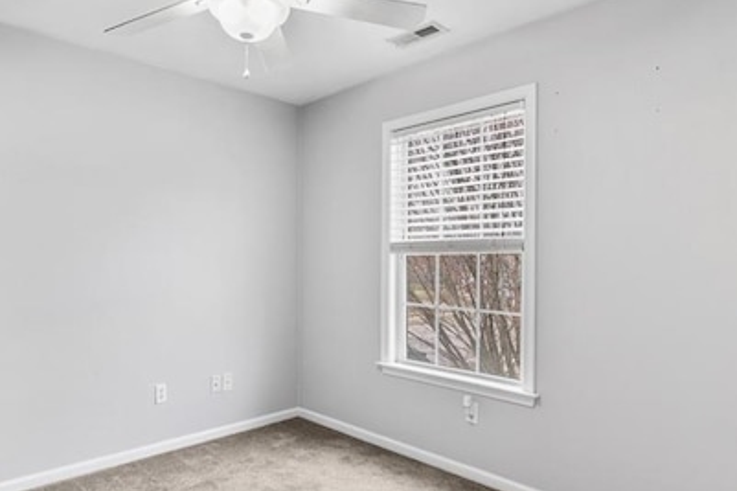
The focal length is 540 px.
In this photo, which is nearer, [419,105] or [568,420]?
[568,420]

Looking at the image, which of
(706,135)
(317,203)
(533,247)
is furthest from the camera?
(317,203)

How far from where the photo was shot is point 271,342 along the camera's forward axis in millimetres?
3990

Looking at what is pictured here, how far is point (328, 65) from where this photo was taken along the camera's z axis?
3.42m

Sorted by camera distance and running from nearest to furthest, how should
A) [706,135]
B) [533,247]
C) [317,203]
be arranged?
[706,135]
[533,247]
[317,203]

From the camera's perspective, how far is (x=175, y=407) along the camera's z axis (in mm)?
3358

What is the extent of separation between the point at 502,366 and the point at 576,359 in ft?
1.64

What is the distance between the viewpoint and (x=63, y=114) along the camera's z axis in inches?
113

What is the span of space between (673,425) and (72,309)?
9.90 ft

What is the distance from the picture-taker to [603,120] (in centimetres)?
275

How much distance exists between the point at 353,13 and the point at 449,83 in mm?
1387

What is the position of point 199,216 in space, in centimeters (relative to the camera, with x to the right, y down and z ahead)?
(-115, -20, 355)

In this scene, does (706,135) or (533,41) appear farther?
(533,41)

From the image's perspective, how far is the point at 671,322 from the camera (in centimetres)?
252

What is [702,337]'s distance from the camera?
96.2 inches

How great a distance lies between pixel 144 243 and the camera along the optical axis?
127 inches

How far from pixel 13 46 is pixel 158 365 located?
6.52 feet

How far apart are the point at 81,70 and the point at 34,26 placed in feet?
1.08

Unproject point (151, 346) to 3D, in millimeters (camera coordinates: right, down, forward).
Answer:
(-1377, 640, 3244)

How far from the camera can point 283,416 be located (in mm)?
4058

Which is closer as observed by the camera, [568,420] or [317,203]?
[568,420]

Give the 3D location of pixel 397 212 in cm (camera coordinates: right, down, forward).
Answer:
(17, -21, 363)

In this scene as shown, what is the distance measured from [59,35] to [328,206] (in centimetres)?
203
